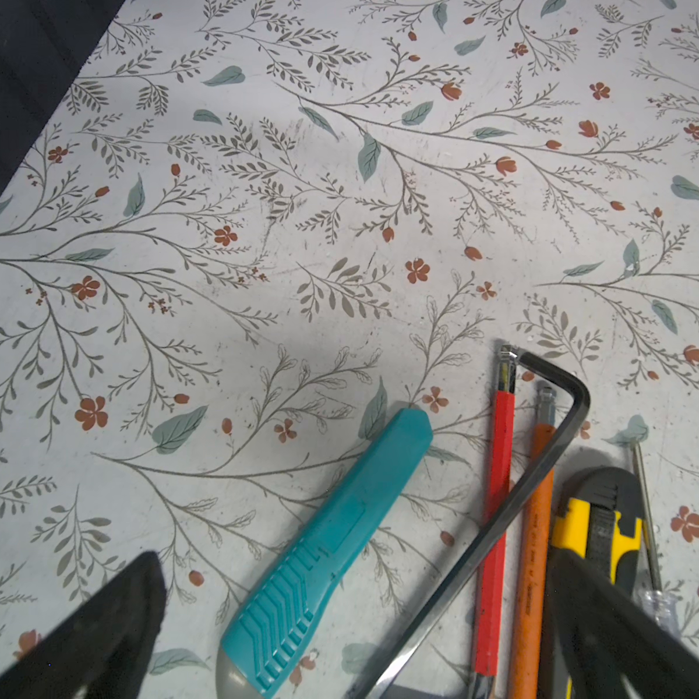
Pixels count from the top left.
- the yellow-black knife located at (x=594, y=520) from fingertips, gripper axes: Right by 12.0 cm; down by 7.0 cm; forward by 7.6 cm.
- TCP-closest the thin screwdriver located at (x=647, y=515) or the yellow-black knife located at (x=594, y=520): The yellow-black knife.
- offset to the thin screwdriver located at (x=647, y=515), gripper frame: Right by 15.6 cm; down by 8.0 cm; forward by 8.6 cm.
